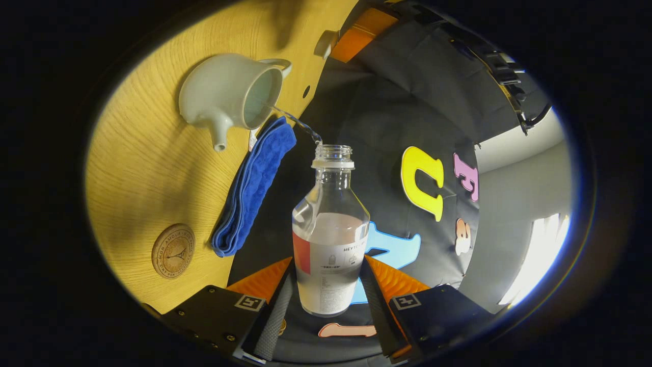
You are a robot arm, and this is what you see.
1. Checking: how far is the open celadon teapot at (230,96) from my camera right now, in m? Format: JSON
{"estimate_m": 0.064}
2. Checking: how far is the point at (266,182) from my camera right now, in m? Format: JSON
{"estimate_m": 0.341}
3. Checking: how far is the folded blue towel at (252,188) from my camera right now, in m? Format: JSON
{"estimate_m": 0.278}
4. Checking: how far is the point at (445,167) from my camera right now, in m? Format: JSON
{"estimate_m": 0.665}
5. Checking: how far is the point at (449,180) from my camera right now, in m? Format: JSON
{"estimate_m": 0.674}
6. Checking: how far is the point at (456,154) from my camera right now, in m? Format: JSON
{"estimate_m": 0.675}
